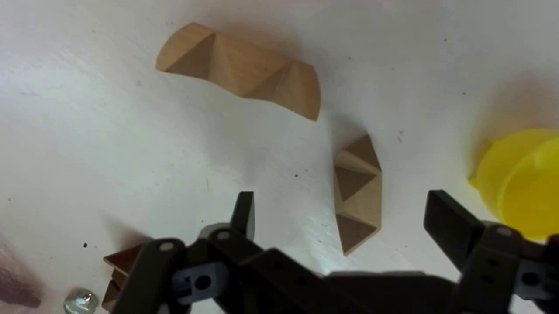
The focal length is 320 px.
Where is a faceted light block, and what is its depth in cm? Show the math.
Location: (362, 196)
Edges: (357, 140), (358, 246)
Size in the image = √((358 − 357)² + (246 − 140)²) = 106 px
True size ≈ 5.6 cm
Distance = focal length × true size / size in the image = 320 × 5.6 / 106 = 16.9 cm
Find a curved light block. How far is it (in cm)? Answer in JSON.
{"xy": [244, 65], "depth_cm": 13.5}
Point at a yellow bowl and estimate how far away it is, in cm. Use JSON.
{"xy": [522, 182], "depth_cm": 18.4}
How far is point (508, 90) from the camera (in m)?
0.17
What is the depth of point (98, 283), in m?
0.19
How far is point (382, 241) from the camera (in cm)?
19.7
